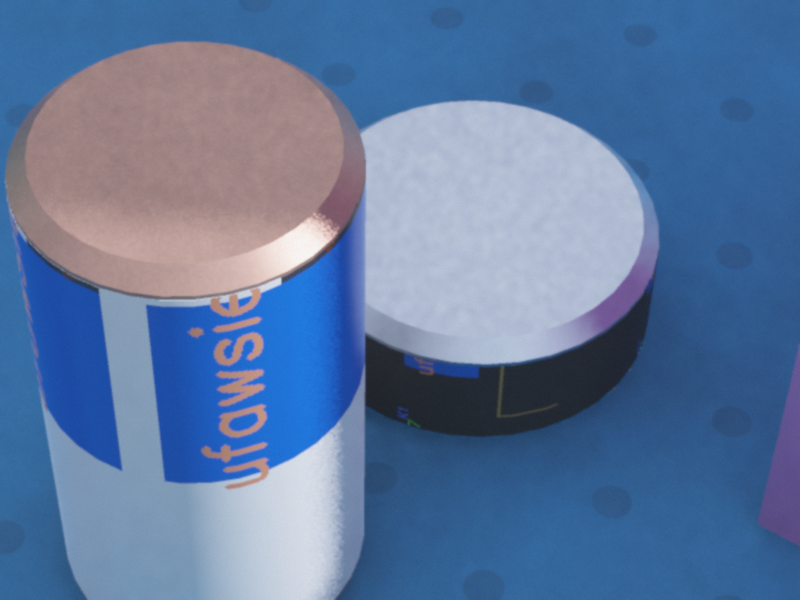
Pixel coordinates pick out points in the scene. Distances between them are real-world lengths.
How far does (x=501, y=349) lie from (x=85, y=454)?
10.4 cm

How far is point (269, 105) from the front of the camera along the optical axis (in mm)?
405

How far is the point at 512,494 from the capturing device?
0.498m

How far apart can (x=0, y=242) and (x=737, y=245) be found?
186 millimetres

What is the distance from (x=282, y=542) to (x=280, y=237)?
83mm

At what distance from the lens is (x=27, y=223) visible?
1.273ft

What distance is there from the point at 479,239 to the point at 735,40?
0.138 meters

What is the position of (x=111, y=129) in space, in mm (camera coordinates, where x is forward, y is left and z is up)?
(400, 53, 31)

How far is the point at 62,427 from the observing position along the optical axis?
0.425 meters

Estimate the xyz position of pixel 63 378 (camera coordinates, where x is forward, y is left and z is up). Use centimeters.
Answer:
(41.0, 6.3, -1.5)

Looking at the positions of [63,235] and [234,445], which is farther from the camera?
[234,445]

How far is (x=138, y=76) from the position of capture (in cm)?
41.0

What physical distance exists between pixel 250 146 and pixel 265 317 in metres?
0.033

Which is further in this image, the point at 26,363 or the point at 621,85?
the point at 621,85

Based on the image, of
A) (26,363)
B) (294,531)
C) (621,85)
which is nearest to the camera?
(294,531)

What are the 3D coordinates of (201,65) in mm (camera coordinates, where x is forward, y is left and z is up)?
(412, 38, 44)

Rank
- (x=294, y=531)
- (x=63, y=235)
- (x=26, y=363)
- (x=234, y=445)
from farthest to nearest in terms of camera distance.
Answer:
(x=26, y=363) > (x=294, y=531) > (x=234, y=445) > (x=63, y=235)

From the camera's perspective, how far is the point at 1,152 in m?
0.569

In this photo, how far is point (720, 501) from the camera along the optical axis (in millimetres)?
498

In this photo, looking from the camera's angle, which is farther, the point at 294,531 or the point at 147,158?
the point at 294,531

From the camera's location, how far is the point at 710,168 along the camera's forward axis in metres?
0.570

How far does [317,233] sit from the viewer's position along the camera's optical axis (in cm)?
38.7

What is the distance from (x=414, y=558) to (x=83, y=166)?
13.7 centimetres
